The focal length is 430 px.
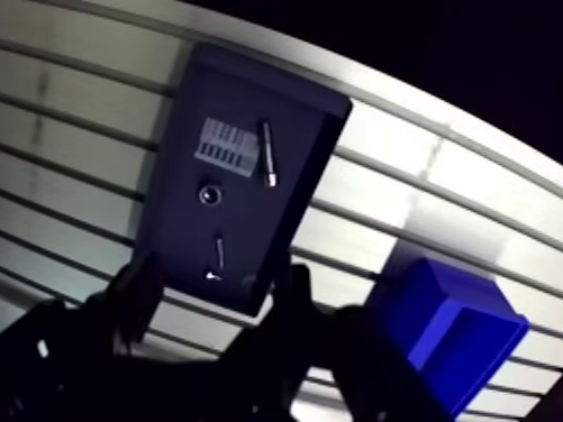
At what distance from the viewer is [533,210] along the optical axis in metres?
0.363

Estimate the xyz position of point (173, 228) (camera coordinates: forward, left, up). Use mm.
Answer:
(377, 96, -15)

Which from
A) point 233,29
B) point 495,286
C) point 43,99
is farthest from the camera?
point 495,286

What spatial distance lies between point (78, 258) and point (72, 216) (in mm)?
48

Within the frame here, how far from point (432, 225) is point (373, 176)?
7.3 centimetres

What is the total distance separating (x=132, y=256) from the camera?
0.363 metres

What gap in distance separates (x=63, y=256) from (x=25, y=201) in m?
0.070

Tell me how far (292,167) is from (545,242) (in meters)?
0.271

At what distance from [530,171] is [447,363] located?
0.218m

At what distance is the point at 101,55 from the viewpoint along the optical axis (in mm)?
322

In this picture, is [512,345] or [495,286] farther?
[495,286]

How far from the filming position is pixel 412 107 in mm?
331

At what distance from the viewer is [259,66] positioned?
0.297m

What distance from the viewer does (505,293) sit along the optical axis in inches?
15.82

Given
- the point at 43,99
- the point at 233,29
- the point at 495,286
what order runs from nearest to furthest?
the point at 233,29
the point at 43,99
the point at 495,286

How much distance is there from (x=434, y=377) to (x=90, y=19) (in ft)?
1.612

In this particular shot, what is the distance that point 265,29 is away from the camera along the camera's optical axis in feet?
1.025

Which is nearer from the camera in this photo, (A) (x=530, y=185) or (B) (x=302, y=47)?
(B) (x=302, y=47)

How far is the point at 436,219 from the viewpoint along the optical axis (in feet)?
1.218

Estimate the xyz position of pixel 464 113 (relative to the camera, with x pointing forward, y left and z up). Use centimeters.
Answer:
(33.1, -15.2, 8.2)

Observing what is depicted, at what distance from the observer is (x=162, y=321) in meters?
0.430

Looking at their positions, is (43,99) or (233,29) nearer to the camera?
(233,29)

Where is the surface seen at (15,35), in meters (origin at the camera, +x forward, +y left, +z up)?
(0.312, 0.242, 0.160)
